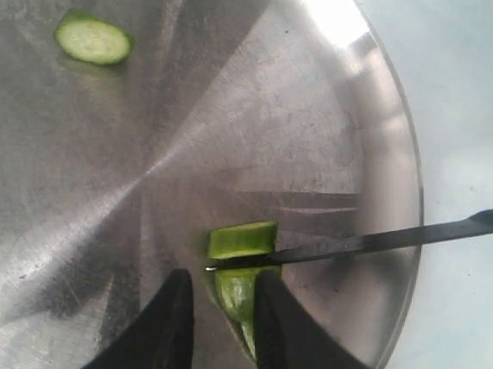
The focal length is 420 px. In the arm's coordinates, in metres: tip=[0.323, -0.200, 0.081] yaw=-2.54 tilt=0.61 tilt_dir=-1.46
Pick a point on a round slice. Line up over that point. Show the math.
Round slice: pixel (91, 39)
Spot straight below the gripper: (183, 289)
Offset right in the image ≈ -0.039 m
Offset up in the image ≈ 0.092 m
Image right, in the arm's axes = (cos(yaw), sin(yaw)) = (cos(-2.54), sin(-2.54)) = (-0.824, -0.566)
Image up, in the arm's axes = (-sin(yaw), cos(yaw)) = (0.566, -0.824)
Move = offset right × image right + offset up × image up = -0.039 × (-0.824, -0.566) + 0.092 × (0.566, -0.824) = (0.084, -0.054) m
New position = tip + move = (0.323, -0.200) + (0.084, -0.054) = (0.407, -0.254) m
Length of the move = √(0.084² + (-0.054)²) = 0.100 m
Lined up to begin with (within 0.02 m)? 0.100 ≥ 0.02, so no
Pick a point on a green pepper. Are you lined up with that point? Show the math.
Green pepper: pixel (242, 275)
Spot straight below the gripper: (183, 289)
Offset right in the image ≈ 0.018 m
Offset up in the image ≈ 0.006 m
Image right, in the arm's axes = (cos(yaw), sin(yaw)) = (cos(-2.54), sin(-2.54)) = (-0.824, -0.566)
Image up, in the arm's axes = (-sin(yaw), cos(yaw)) = (0.566, -0.824)
Move = offset right × image right + offset up × image up = 0.018 × (-0.824, -0.566) + 0.006 × (0.566, -0.824) = (-0.011, -0.015) m
New position = tip + move = (0.323, -0.200) + (-0.011, -0.015) = (0.312, -0.215) m
Length of the move = √((-0.011)² + (-0.015)²) = 0.019 m
Lined up (within 0.02 m)? 0.019 < 0.02, so yes
